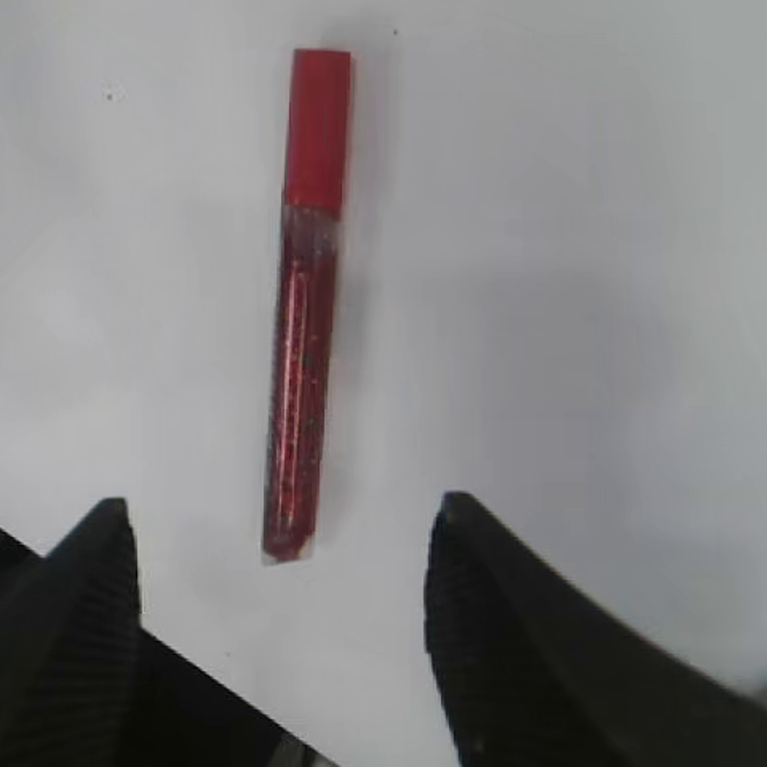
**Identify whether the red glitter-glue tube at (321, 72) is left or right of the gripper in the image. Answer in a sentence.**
Relative to the gripper, the red glitter-glue tube is on the right.

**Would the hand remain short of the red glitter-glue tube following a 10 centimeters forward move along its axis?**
Nope.

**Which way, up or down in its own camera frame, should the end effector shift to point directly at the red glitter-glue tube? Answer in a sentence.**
To aim directly at the red glitter-glue tube, the end effector must shift, in its own camera frame, up.

